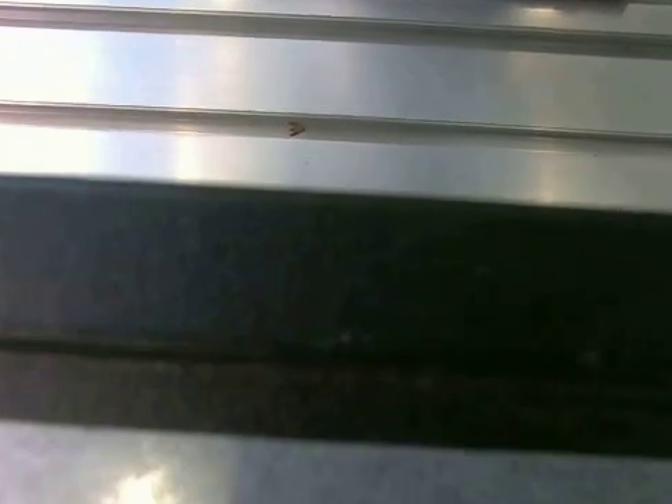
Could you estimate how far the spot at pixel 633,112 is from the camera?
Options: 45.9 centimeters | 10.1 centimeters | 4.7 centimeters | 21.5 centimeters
21.5 centimeters
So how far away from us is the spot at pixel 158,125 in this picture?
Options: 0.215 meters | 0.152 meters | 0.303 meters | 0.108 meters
0.215 meters
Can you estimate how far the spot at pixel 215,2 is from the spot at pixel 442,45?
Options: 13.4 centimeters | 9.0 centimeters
9.0 centimeters
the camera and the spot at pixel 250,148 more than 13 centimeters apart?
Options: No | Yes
Yes
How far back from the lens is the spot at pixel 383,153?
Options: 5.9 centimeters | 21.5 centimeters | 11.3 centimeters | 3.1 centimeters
21.5 centimeters
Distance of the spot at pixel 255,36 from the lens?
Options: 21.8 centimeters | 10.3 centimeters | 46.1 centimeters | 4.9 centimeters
21.8 centimeters
